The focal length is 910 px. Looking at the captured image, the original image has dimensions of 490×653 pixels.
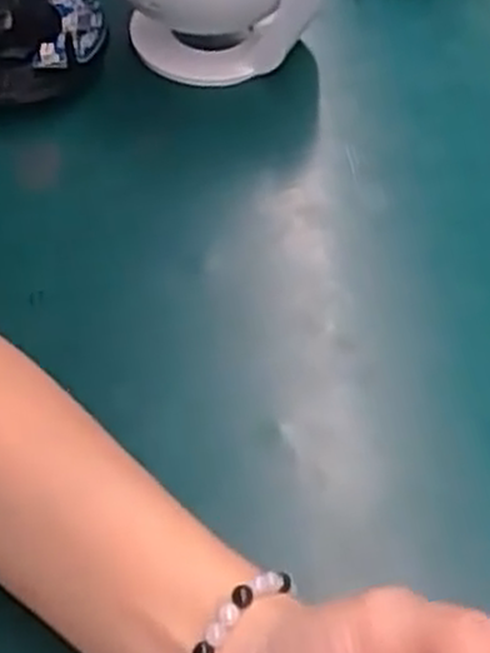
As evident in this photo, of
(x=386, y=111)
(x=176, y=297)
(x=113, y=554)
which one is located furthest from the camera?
(x=386, y=111)

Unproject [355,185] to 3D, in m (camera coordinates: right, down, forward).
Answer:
(0.055, -0.069, 0.444)

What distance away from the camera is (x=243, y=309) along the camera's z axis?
1.346 ft

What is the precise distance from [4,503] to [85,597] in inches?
1.49

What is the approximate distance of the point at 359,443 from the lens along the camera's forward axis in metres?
0.370

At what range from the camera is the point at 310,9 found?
0.473m

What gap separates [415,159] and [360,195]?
0.035m

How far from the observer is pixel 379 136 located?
45.7cm

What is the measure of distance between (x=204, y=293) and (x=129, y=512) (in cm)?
15.1

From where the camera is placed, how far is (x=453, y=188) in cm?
43.9

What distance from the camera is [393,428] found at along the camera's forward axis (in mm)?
372

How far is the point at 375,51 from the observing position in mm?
501

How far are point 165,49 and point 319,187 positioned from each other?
0.129 meters

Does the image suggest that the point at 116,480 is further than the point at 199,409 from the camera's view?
No

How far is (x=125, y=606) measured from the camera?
272 mm

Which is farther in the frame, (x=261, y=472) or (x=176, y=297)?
(x=176, y=297)

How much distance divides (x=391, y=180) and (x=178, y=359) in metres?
0.139

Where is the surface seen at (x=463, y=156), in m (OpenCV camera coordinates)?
(0.110, -0.085, 0.448)

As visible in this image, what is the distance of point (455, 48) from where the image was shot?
0.489 metres

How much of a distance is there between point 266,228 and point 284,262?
0.069 feet

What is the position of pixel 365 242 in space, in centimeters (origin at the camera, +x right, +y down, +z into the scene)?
(5.7, -4.0, 42.6)

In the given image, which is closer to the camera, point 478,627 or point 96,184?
point 478,627

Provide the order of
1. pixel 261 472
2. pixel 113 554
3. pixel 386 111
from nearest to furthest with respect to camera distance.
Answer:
1. pixel 113 554
2. pixel 261 472
3. pixel 386 111
